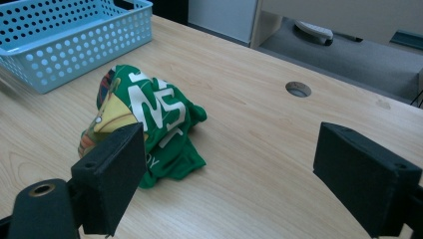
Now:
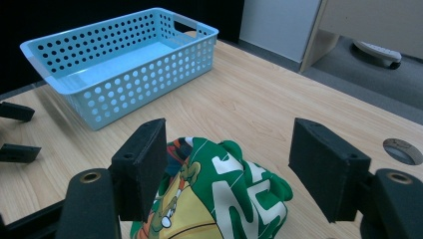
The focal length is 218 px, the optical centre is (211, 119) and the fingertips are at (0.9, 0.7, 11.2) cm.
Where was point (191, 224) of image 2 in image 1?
[114, 116]
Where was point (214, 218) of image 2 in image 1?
[131, 110]
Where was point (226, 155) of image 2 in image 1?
[139, 71]
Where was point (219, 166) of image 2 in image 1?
[133, 77]
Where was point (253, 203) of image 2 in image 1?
[158, 99]
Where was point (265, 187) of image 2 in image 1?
[169, 92]
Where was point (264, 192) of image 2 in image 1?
[169, 96]
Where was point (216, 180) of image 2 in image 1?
[131, 85]
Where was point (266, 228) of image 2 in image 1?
[168, 114]
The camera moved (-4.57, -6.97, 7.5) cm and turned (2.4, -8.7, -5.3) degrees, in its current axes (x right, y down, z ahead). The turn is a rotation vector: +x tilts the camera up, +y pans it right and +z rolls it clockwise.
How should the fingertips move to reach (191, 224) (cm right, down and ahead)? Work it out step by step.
Same point in image 1: (114, 116)
Lens distortion: small
Without the rotation = (114, 116) rotated by (-2.4, 8.7, 5.3) degrees = (152, 118)
Parallax in y = 118 - 224 = -106 px
Pixels from centre = 118 - 119 = -1 px
Depth = (focal length * move down - pixels from centre * move ahead) / parallax = (218 * (-6.97) - (-1) * 7.5) / (-106) = (-1519.46 - (-7.5)) / (-106) = -1511.96 / (-106) = 14.3 cm
Right of the camera = (x - centre x) * depth / focal length = (191 - 211) * 14.3 / 218 = -1.3 cm
Down from the camera = (y - centre y) * depth / focal length = (224 - 119) * 14.3 / 218 = 6.9 cm
From the fingertips = (right, down, depth) - fingertips = (-1.3, 6.9, 14.3) - (0.9, 0.7, 11.2) = (-2.2, 6.2, 3.1) cm
Is that point where the fingertips would close? no
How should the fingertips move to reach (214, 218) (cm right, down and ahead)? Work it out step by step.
Same point in image 1: (131, 110)
Lens distortion: small
Without the rotation = (131, 110) rotated by (-2.4, 8.7, 5.3) degrees = (168, 114)
Parallax in y = 114 - 218 = -104 px
Pixels from centre = 114 - 119 = -5 px
Depth = (focal length * move down - pixels from centre * move ahead) / parallax = (218 * (-6.97) - (-5) * 7.5) / (-104) = (-1519.46 - (-37.5)) / (-104) = -1481.96 / (-104) = 14.2 cm
Right of the camera = (x - centre x) * depth / focal length = (214 - 211) * 14.2 / 218 = 0.2 cm
Down from the camera = (y - centre y) * depth / focal length = (218 - 119) * 14.2 / 218 = 6.4 cm
From the fingertips = (right, down, depth) - fingertips = (0.2, 6.4, 14.2) - (0.9, 0.7, 11.2) = (-0.7, 5.7, 3.0) cm
Is that point where the fingertips would close? no
